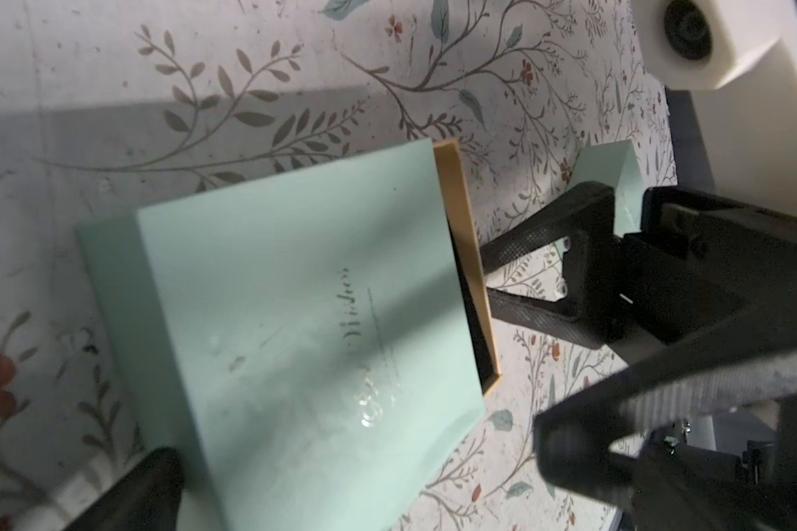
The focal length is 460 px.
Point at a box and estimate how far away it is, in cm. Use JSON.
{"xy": [280, 290], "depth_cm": 9.9}
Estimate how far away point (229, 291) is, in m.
0.090
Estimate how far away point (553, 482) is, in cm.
9.5
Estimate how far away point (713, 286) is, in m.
0.140
